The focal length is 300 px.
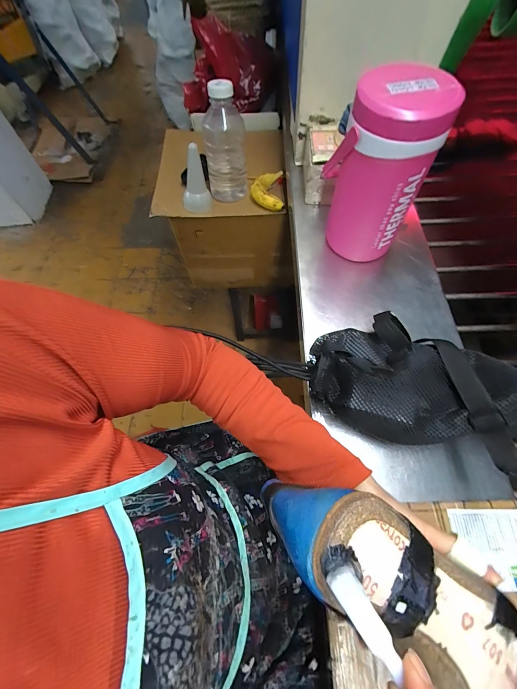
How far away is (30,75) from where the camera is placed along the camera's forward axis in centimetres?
157.2

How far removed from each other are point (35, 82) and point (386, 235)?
224.2cm

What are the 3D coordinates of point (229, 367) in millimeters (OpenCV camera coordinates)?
(-32, 25, 329)

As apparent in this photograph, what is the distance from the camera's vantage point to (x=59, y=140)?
1891 mm

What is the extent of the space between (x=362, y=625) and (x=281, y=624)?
0.31 metres

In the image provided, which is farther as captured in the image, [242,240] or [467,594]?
[242,240]

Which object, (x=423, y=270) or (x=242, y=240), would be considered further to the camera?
(x=242, y=240)

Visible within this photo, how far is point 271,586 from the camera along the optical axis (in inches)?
13.36

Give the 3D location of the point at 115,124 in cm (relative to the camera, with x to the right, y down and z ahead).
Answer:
(-100.7, -154.6, 212.2)

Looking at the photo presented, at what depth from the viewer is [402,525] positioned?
7.45 inches

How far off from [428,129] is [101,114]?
268.1cm

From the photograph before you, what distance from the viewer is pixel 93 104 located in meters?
2.13

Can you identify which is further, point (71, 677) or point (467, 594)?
point (467, 594)

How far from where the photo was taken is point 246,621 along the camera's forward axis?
313 mm

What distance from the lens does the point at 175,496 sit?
203 millimetres

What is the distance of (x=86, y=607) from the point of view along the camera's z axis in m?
0.14

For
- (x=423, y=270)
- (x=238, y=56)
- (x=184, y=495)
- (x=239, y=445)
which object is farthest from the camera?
(x=238, y=56)

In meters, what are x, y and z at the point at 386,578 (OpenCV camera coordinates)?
(0.075, 0.137, 0.177)

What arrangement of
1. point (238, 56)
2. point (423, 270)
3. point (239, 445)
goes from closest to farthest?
point (239, 445)
point (423, 270)
point (238, 56)

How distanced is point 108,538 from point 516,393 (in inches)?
14.88

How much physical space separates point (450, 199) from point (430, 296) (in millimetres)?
338

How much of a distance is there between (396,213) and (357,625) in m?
0.47

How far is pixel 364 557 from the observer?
17.0 cm
